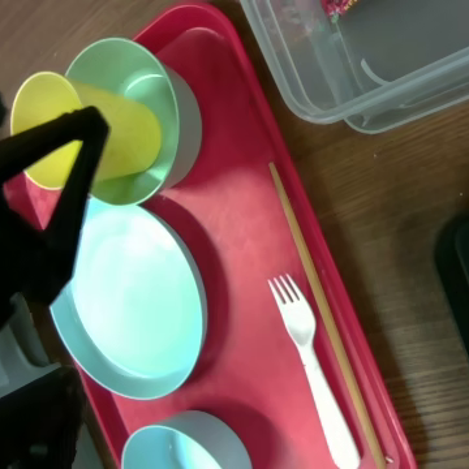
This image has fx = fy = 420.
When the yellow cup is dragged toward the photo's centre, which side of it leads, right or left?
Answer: right
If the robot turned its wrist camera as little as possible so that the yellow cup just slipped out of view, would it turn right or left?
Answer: right
